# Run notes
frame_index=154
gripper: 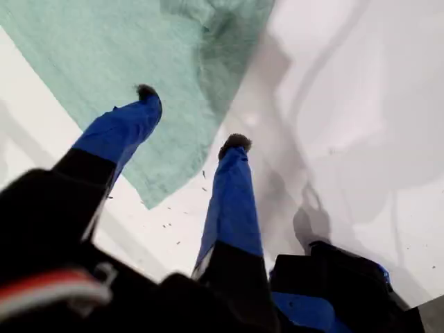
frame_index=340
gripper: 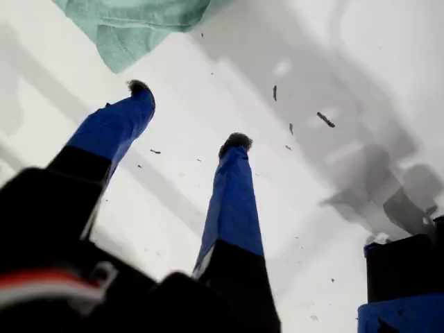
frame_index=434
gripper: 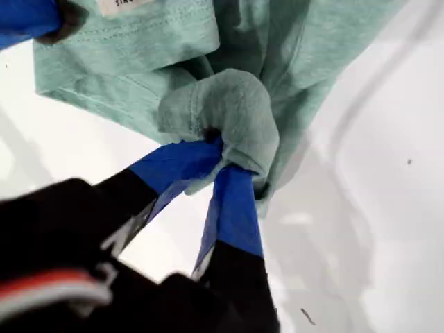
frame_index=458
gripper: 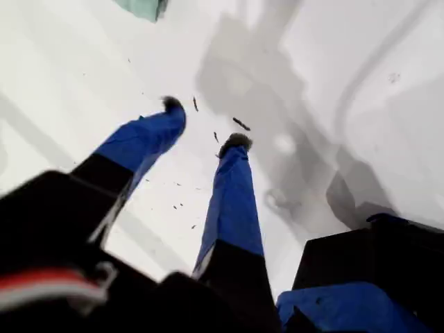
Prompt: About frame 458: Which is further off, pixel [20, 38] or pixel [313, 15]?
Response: pixel [20, 38]

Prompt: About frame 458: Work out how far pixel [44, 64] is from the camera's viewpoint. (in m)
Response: 0.308

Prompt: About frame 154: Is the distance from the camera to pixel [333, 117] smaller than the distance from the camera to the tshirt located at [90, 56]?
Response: Yes.

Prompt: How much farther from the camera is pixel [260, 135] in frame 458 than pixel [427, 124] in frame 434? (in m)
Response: 0.067

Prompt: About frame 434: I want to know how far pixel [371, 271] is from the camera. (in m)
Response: 0.241

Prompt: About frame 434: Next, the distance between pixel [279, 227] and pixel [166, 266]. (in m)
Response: 0.128

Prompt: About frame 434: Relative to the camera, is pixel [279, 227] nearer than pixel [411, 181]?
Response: No.

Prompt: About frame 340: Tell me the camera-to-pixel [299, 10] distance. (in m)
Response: 0.199

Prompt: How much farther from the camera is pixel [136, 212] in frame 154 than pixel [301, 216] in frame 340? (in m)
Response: 0.097

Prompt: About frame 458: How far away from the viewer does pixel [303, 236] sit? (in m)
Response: 0.275

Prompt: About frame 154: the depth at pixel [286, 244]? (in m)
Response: 0.344

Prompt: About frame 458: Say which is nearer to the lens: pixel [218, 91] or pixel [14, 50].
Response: pixel [218, 91]

